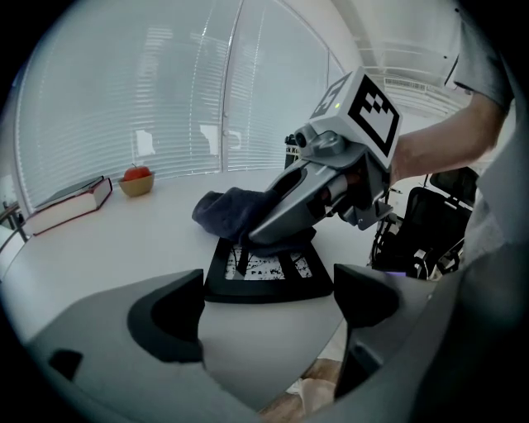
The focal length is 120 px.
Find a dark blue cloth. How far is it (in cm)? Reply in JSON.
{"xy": [230, 215], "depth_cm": 13.0}
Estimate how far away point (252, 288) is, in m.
0.094
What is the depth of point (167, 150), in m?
0.430
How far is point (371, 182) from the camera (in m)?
0.104
